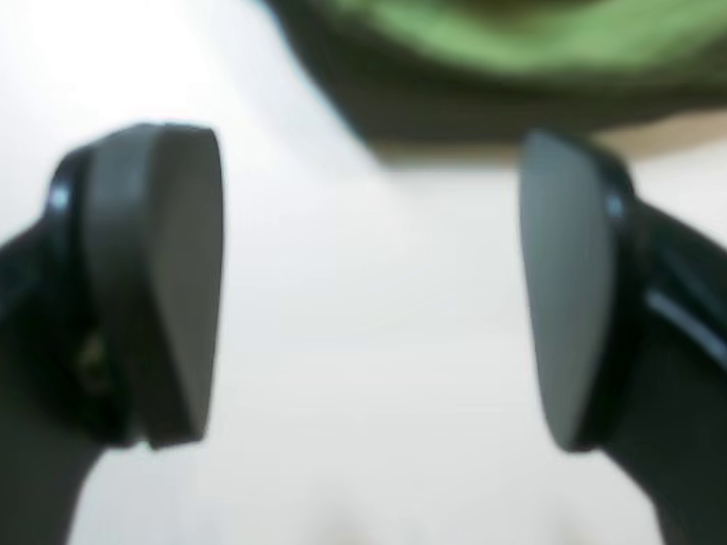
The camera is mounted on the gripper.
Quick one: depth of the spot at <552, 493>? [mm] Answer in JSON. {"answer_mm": 198}
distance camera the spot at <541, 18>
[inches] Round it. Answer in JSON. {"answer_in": 9}
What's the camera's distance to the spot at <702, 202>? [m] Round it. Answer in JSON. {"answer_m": 0.22}
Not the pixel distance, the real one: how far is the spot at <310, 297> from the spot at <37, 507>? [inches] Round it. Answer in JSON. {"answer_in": 5}
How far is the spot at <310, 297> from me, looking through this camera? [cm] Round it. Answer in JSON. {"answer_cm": 20}
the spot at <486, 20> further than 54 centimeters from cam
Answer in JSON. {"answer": false}
